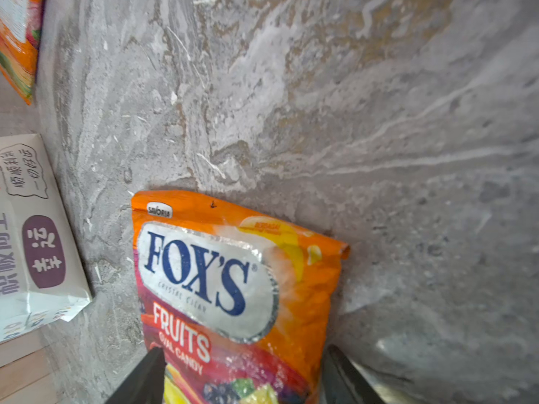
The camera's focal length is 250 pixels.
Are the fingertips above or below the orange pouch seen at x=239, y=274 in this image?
below
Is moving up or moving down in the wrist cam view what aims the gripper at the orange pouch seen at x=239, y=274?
up
